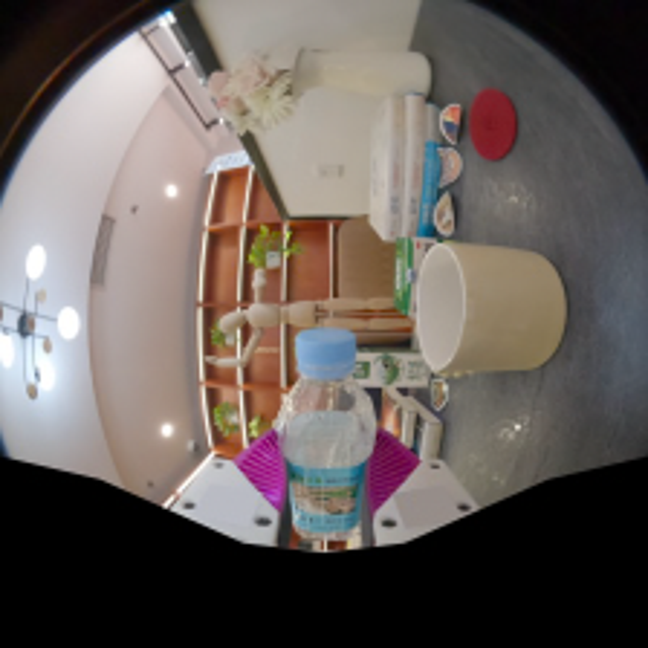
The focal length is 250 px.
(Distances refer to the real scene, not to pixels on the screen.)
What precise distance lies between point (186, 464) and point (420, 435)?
9.075 ft

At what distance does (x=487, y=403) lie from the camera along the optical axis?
0.198 metres

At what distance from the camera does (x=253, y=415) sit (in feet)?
8.308

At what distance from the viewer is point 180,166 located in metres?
1.803

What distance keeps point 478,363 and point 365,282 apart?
865mm

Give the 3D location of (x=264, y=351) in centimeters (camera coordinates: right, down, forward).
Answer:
(-60.2, 28.6, 244.1)

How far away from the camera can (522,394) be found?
0.147 m

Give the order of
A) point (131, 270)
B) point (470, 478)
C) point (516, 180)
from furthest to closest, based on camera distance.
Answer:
point (131, 270) → point (470, 478) → point (516, 180)

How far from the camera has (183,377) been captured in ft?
7.320

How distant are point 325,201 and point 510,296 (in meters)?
1.107

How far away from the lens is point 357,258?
98.4 centimetres

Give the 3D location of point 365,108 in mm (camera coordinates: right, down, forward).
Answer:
(103, -549, 461)

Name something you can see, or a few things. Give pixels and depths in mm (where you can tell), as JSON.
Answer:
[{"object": "cream-coloured cup", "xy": [487, 308], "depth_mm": 108}, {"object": "ceiling lamp", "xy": [36, 313]}, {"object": "clear plastic water bottle", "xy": [328, 441]}, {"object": "grey table", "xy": [551, 203]}]

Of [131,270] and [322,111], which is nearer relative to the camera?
[322,111]

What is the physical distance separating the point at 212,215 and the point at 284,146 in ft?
6.893

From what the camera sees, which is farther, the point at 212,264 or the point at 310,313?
the point at 212,264

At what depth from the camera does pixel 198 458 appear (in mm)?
2312

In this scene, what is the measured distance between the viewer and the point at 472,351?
117 millimetres
